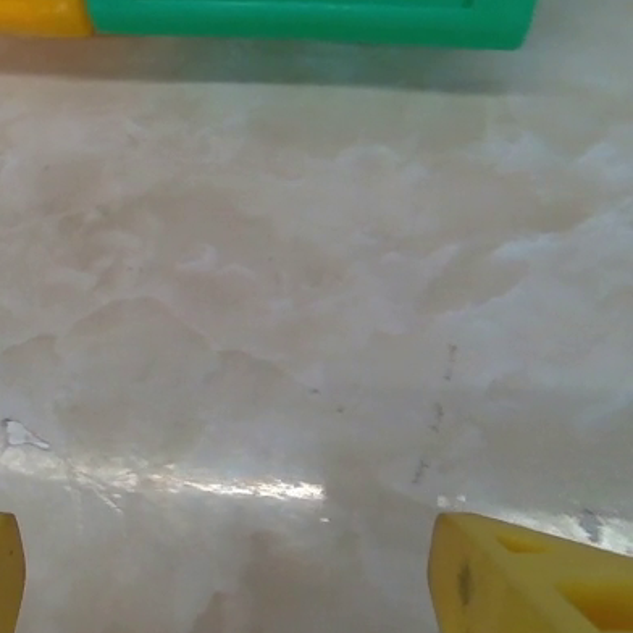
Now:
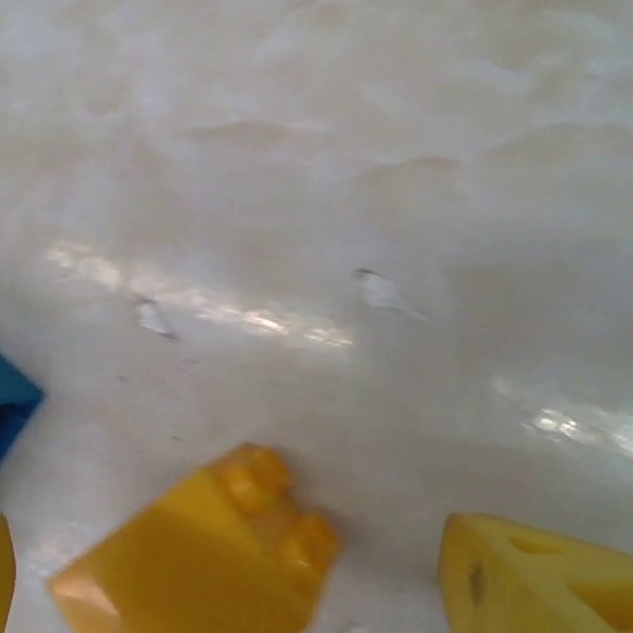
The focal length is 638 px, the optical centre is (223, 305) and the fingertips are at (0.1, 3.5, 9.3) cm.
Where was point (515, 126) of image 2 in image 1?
[89, 306]
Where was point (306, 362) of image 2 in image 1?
out of view
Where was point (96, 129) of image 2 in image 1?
out of view
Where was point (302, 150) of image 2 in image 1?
out of view
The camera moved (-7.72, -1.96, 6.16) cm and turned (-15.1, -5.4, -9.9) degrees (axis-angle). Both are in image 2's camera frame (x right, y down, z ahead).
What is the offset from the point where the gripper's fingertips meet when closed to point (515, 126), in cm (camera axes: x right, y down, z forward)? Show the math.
Match in image 1: (89, 306)
Lens distortion: small
With the camera's turn undone = (89, 306) rotated by (15.1, 5.4, 9.9) degrees = (163, 117)
Disparity in x = 163 − 515 = -352 px
Pixels from centre = 163 − 223 = -60 px
Depth = (focal length × move right − pixels from centre × move ahead) ÷ disparity = (638 × (-7.72) − (-60) × 6.16) ÷ (-352) = (-4925.36 − (-369.6)) ÷ (-352) = -4555.76 ÷ (-352) = 12.9 cm
Right of the camera = (x − centre x) × depth ÷ focal length = (515 − 223) × 12.9 ÷ 638 = 5.9 cm
Down from the camera = (y − centre y) × depth ÷ focal length = (126 − 305) × 12.9 ÷ 638 = -3.6 cm
From the fingertips = (right, down, depth) − fingertips = (5.9, -3.6, 12.9) − (0.1, 3.5, 9.3) = (5.8, -7.1, 3.6) cm
If I closed now, would that point be between the fingertips? no
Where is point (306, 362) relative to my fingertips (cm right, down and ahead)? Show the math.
Match in image 1: out of view, so can't triangulate
Depth by eye ≈ 13.7 cm
Right of the camera = (x − centre x) × depth ÷ focal length = (306 − 223) × 13.7 ÷ 638 = 1.8 cm
Down from the camera = (y − centre y) × depth ÷ focal length = (362 − 305) × 13.7 ÷ 638 = 1.2 cm
From the fingertips = (right, down, depth) − fingertips = (1.8, 1.2, 13.7) − (0.1, 3.5, 9.3) = (1.7, -2.3, 4.4) cm
If I closed now, would that point be between the fingertips? no
